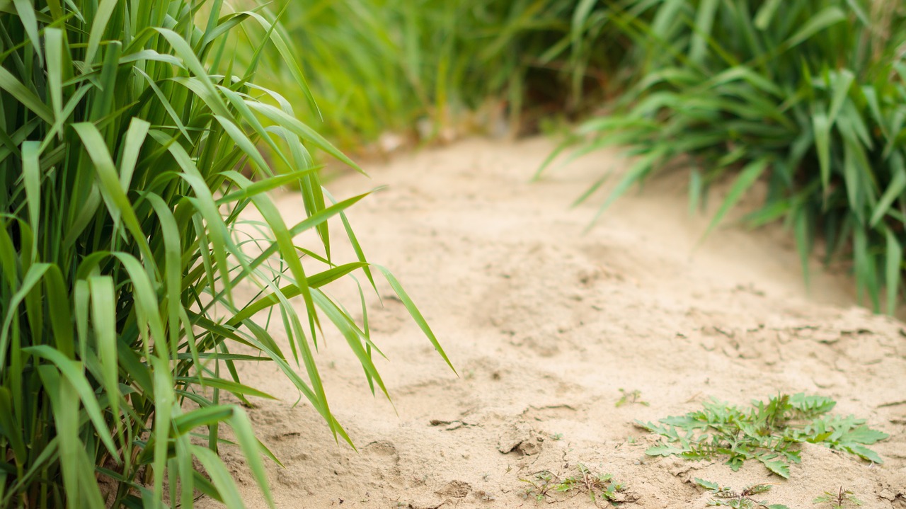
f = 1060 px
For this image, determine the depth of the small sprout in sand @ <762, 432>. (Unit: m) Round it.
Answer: 0.76 m
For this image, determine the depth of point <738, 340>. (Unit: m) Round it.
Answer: 0.94 m
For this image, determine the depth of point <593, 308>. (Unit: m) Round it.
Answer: 0.97 m
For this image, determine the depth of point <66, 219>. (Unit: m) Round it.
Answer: 0.63 m
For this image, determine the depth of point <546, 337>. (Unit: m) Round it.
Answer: 0.93 m
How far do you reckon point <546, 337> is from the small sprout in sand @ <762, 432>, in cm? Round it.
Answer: 22 cm
